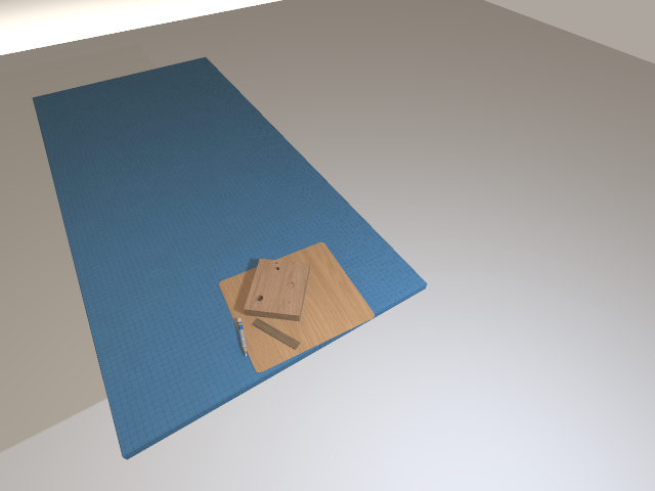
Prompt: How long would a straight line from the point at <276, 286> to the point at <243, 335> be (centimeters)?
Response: Approx. 15.7 cm.

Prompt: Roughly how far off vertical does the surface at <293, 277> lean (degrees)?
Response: Approx. 88°.

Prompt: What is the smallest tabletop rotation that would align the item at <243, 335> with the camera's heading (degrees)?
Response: Approx. 18°.

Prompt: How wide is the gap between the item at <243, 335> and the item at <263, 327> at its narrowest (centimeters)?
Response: Approx. 2.6 cm.

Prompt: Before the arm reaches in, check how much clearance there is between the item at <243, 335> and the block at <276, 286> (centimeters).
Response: Approx. 1.7 cm.

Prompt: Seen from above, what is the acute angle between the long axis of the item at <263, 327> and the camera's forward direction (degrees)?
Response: Approx. 59°.

